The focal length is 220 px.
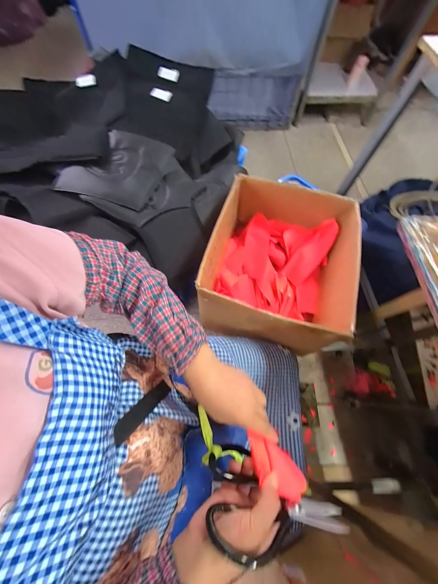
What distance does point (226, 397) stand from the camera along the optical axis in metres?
0.284

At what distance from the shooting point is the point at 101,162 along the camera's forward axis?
70.7 cm

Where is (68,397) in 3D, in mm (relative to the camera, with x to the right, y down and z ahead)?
(-128, 89, 189)

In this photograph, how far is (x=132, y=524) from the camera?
26.0cm

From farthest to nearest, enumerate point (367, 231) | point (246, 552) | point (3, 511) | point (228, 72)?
point (228, 72), point (367, 231), point (246, 552), point (3, 511)

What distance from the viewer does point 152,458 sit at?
0.298 meters

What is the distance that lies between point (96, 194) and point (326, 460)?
1.188 m

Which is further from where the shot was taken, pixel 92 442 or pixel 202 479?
pixel 202 479

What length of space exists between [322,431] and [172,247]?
36.26 inches

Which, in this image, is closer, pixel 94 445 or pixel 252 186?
pixel 94 445

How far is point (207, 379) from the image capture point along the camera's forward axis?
297mm

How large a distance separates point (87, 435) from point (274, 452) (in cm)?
23.8

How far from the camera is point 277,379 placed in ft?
1.724

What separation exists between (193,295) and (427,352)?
899 millimetres

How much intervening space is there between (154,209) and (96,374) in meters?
0.520

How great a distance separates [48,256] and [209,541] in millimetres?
340

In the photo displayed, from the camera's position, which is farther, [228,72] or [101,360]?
[228,72]

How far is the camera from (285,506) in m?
0.279

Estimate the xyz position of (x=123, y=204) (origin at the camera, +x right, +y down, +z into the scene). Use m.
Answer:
(-0.268, -0.246, 0.625)

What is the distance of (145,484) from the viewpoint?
0.280 meters

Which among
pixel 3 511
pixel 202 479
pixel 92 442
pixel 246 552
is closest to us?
pixel 3 511

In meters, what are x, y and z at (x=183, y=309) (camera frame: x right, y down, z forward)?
(-0.057, 0.028, 0.354)

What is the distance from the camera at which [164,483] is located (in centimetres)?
30.6
